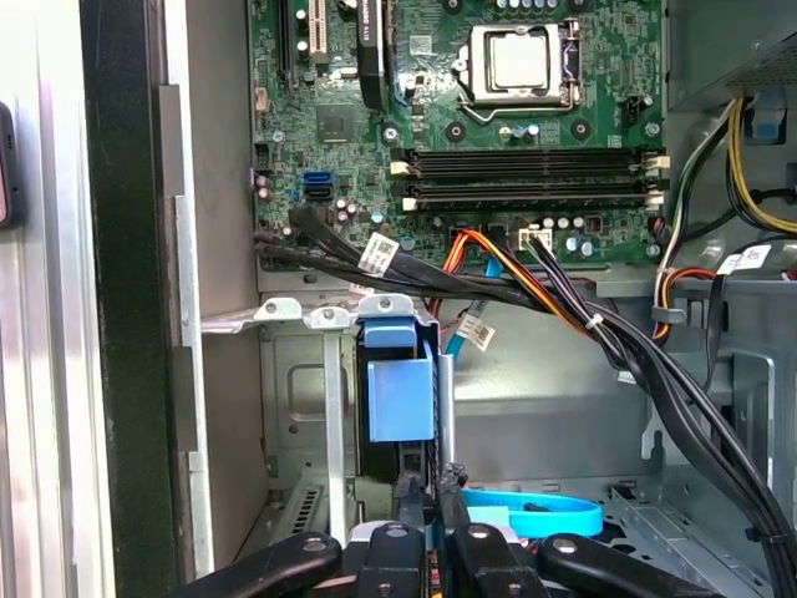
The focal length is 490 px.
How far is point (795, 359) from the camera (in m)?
0.204
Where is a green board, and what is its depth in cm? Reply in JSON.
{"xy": [620, 30], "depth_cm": 29.2}
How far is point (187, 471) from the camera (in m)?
0.149
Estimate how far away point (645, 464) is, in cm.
32.2
